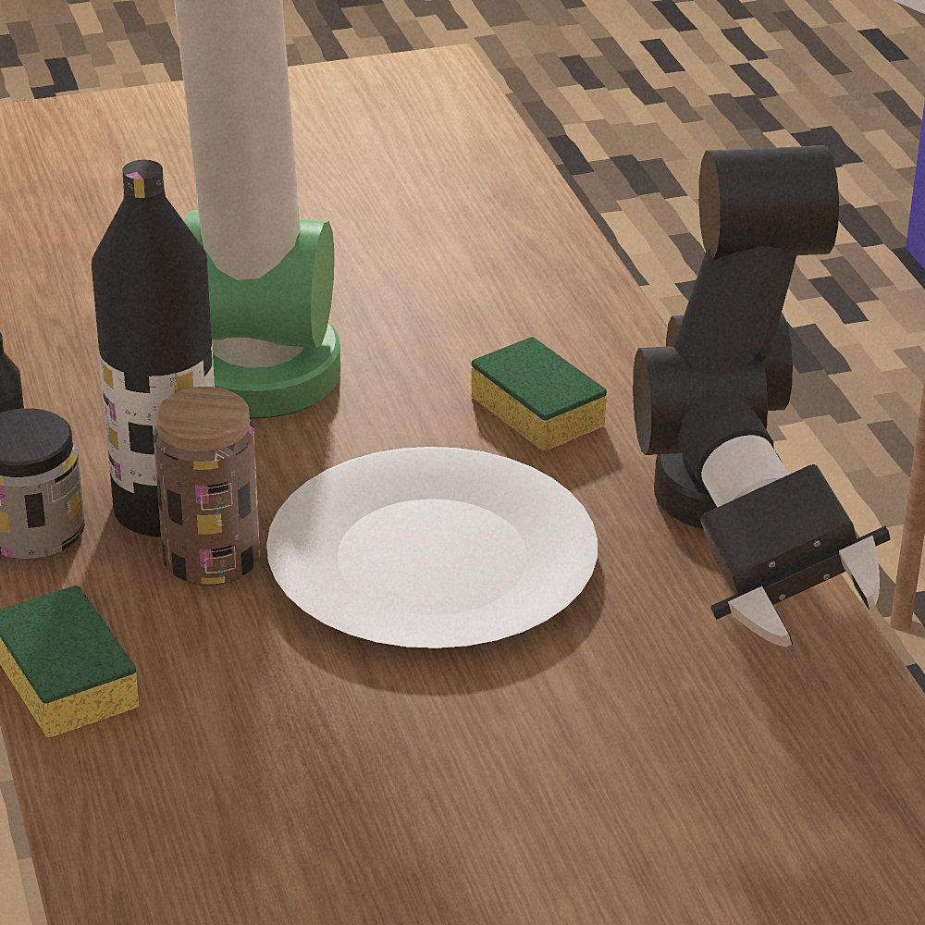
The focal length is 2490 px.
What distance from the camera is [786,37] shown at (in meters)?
4.75

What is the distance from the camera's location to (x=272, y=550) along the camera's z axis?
6.434ft

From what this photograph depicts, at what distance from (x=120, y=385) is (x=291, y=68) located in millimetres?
843

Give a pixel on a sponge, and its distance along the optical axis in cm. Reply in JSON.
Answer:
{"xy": [66, 661], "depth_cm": 181.4}

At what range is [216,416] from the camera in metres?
1.89

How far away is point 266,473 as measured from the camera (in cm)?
207.6

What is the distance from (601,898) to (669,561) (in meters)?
0.38

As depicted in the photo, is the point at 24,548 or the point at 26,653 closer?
the point at 26,653

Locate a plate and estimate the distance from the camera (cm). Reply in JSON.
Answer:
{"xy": [432, 547], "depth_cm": 198.9}

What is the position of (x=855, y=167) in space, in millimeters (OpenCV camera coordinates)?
(684, -513, 4337)

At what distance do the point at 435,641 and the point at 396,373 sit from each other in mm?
392

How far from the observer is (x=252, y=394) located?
212.2cm

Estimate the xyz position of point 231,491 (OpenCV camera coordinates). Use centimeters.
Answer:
(-17.6, 2.2, 190.1)

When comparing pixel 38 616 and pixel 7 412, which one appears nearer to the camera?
pixel 38 616

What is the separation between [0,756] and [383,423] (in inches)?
45.15

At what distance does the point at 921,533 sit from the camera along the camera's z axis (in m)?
3.21

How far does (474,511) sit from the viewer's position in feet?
6.65

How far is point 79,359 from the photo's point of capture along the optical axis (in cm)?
221.4

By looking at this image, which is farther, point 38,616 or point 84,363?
point 84,363
